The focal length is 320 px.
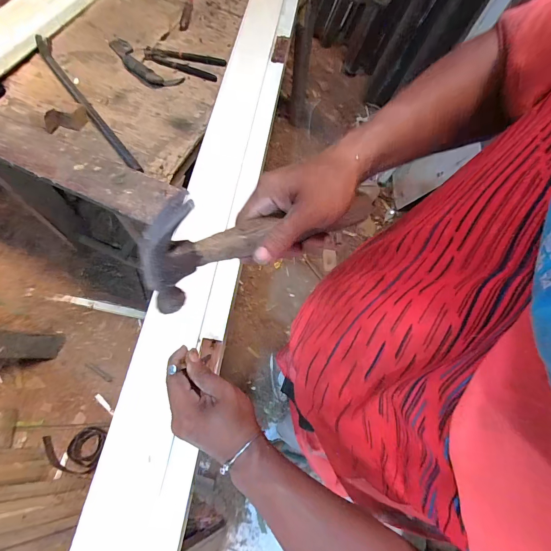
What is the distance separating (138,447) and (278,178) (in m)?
0.502

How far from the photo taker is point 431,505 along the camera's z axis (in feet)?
0.686

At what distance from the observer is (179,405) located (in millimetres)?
332

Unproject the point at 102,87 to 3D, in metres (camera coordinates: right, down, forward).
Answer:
(-0.440, -0.476, 0.806)

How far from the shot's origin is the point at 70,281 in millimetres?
1225

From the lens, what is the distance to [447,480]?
0.186 meters

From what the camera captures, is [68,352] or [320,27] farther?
[320,27]

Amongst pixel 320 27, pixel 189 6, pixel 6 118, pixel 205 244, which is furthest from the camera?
pixel 320 27

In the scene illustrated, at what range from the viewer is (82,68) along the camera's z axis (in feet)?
2.705

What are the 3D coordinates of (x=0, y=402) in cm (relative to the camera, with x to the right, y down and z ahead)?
(-92.6, 42.6, 106.8)

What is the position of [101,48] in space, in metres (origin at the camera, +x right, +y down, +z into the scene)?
(-0.473, -0.615, 0.860)

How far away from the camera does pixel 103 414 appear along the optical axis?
112.4 centimetres

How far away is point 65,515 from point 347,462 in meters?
0.831

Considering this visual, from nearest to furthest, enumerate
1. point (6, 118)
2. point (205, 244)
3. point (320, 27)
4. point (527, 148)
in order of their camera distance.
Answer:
1. point (527, 148)
2. point (205, 244)
3. point (6, 118)
4. point (320, 27)

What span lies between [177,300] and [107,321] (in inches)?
41.96

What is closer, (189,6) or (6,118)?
(6,118)

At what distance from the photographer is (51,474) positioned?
99.7 cm

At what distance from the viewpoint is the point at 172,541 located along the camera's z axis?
0.429m

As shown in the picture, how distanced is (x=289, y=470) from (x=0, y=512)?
0.775 metres

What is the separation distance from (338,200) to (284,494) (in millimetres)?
283

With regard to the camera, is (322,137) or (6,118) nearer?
(6,118)

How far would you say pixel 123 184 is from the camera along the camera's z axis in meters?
0.652

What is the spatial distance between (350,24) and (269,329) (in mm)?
1479
